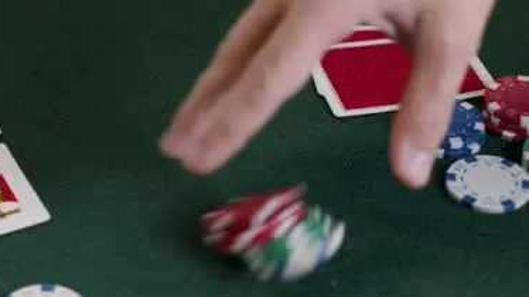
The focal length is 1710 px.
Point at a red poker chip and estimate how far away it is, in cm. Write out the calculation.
Pixel: (249, 210)
Edges: (202, 226), (303, 191)
Apparent size = √((303 - 202)² + (226 - 191)²) = 107 px
True size ≈ 4.2 cm
Distance from the camera = focal length × true size / apparent size = 1710 × 4.2 / 107 = 67.1 cm
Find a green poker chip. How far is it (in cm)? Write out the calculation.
Pixel: (297, 249)
Edges: (253, 273), (344, 224)
Apparent size = √((344 - 253)² + (273 - 224)²) = 103 px
True size ≈ 4.1 cm
Distance from the camera = focal length × true size / apparent size = 1710 × 4.1 / 103 = 68.1 cm
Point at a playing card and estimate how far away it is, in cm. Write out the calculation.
Pixel: (376, 78)
Edges: (313, 78), (490, 77)
Apparent size = √((490 - 313)² + (78 - 77)²) = 177 px
True size ≈ 8.2 cm
Distance from the camera = focal length × true size / apparent size = 1710 × 8.2 / 177 = 79.2 cm
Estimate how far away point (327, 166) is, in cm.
74.6
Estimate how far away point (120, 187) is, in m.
0.737
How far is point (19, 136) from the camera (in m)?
0.764
